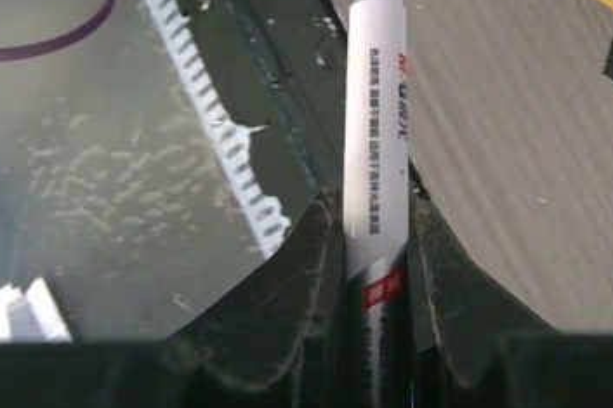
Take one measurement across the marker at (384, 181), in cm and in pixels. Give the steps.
Real size ~ 1.0 cm
Opposite edges: (344, 181), (408, 181)
Size in the image = 408 - 344 = 64 px
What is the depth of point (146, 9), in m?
0.505
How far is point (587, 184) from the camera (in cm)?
35.0
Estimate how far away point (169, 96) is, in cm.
50.4
